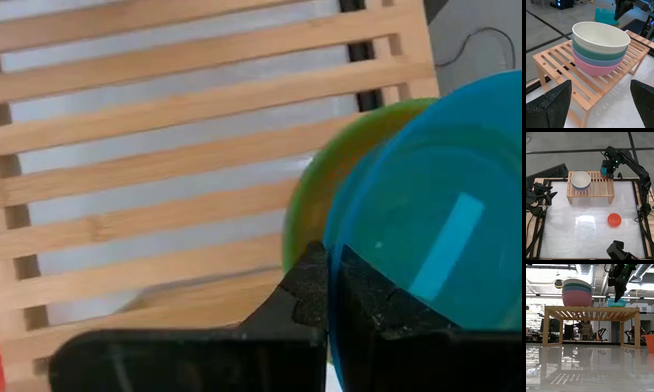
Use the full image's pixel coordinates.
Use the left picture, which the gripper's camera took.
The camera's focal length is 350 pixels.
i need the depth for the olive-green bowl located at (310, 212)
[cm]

about 13.4cm

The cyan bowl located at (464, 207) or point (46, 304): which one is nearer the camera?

the cyan bowl located at (464, 207)

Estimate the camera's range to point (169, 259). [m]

about 0.185m

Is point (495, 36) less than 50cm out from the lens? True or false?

false

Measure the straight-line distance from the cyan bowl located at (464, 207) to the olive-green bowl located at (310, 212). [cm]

about 6.1cm

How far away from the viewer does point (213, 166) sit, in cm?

about 18.4cm

